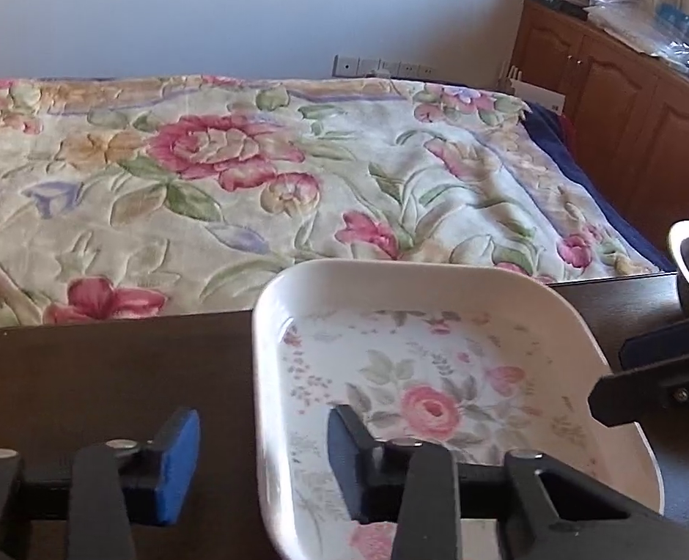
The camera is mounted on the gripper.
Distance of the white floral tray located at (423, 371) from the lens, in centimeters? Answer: 22.3 cm.
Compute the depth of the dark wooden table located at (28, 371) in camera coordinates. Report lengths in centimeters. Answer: 18.5 cm.
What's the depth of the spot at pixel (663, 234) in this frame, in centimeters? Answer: 150.2 cm.
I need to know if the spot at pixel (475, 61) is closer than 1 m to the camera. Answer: No.
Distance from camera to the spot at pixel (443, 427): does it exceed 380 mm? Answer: No.
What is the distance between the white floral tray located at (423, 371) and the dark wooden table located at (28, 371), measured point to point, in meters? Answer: 0.160 m.
